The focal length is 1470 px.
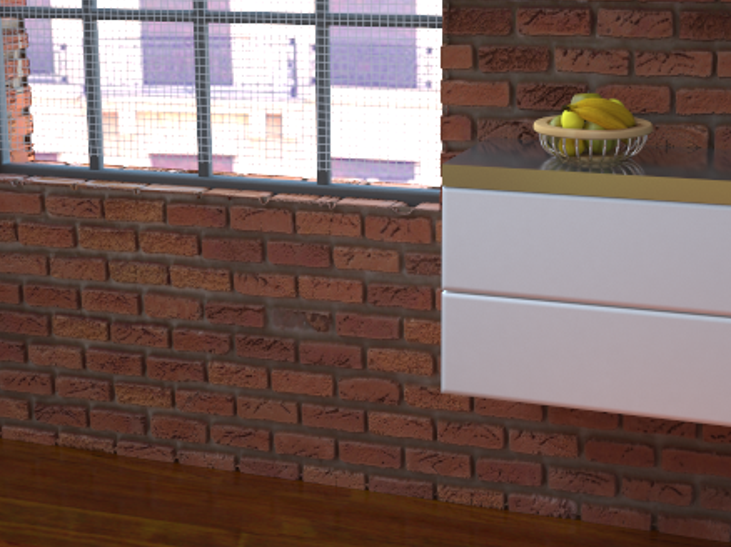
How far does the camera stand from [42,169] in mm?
3713

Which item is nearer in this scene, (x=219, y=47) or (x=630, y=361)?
(x=630, y=361)

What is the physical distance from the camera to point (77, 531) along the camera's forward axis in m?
3.30

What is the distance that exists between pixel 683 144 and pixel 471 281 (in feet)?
1.79

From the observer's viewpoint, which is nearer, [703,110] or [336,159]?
[703,110]

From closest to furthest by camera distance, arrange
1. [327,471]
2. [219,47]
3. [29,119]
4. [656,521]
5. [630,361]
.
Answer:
[630,361], [656,521], [327,471], [29,119], [219,47]

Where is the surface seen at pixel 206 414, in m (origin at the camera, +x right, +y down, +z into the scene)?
(-0.39, 0.35, 3.64)

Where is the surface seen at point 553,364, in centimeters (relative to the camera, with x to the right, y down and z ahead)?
(37, 18, 291)

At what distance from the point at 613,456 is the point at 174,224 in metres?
1.16

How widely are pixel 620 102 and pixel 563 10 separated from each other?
27 centimetres

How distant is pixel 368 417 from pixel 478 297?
26.0 inches

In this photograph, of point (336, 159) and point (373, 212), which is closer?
point (373, 212)

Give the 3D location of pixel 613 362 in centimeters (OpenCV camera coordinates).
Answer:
(48, 17, 287)

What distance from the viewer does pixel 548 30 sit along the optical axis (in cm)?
309

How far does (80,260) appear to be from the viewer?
12.0 feet

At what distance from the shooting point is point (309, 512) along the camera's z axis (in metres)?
3.39

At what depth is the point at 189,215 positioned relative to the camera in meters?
3.51

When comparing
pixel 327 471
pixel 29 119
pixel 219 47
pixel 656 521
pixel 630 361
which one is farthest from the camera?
pixel 219 47

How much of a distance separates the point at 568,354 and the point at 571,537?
1.83 feet

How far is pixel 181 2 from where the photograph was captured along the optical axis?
7035 millimetres

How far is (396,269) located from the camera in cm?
335

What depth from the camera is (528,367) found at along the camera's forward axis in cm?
293

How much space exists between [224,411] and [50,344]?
51cm
